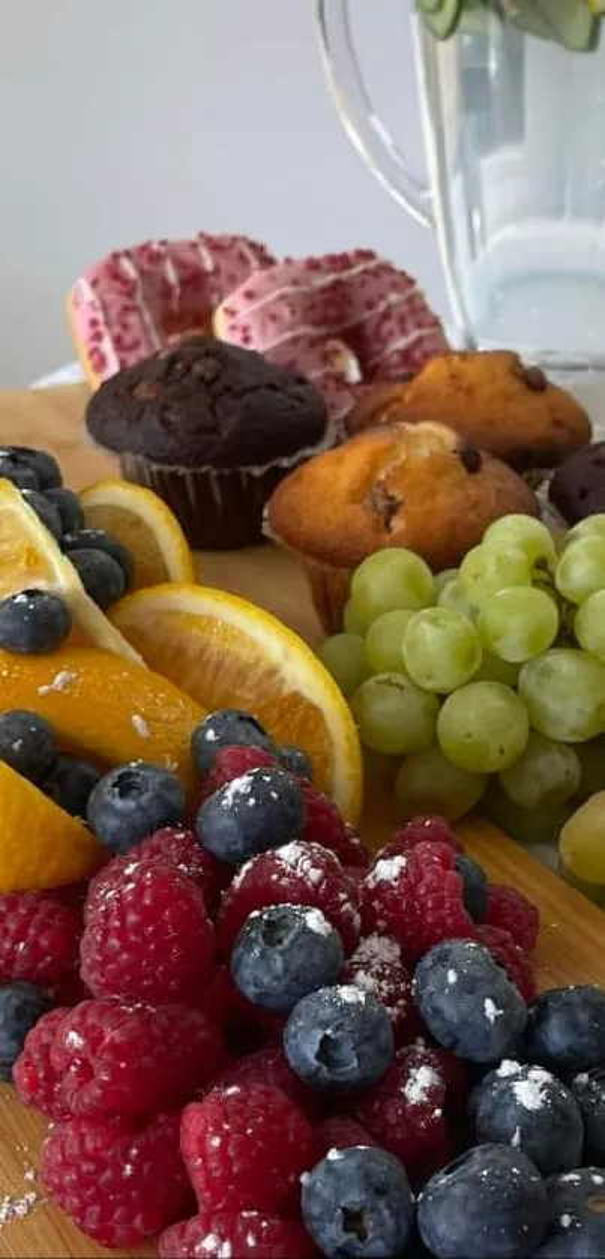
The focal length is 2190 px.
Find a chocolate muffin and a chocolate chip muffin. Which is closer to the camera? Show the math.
Chocolate muffin: at (209, 432), depth ≈ 66.1 cm
Chocolate chip muffin: at (389, 504), depth ≈ 59.4 cm
Depths: 59.4 < 66.1
Closer to the camera: chocolate chip muffin
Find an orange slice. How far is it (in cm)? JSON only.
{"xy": [249, 673], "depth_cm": 53.5}
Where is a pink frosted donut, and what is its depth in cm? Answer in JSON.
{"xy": [334, 312], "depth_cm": 74.9}
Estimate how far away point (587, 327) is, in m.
0.702
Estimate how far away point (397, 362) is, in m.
0.751
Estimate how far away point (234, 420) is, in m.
0.661
